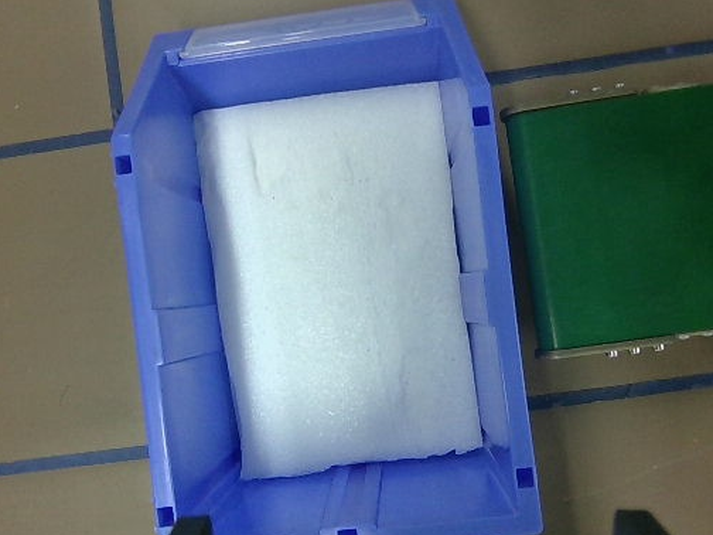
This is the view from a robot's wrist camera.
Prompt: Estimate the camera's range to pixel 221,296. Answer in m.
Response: Depth: 0.468 m.

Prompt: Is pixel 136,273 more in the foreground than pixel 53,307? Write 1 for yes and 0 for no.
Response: 1

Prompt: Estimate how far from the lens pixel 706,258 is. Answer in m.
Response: I'd say 0.415 m.

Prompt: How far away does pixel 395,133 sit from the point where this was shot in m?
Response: Looks like 0.468 m.

